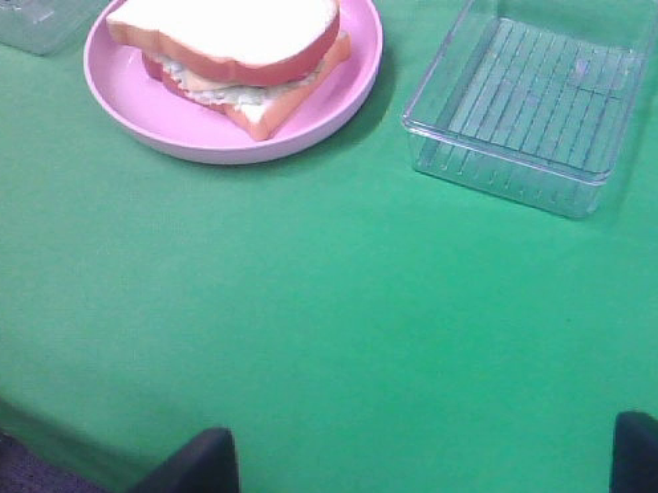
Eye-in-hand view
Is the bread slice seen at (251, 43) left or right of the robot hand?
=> left
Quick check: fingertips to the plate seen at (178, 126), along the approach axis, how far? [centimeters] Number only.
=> 36.6
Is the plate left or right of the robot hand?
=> left
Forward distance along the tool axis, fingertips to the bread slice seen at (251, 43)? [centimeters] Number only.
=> 36.0
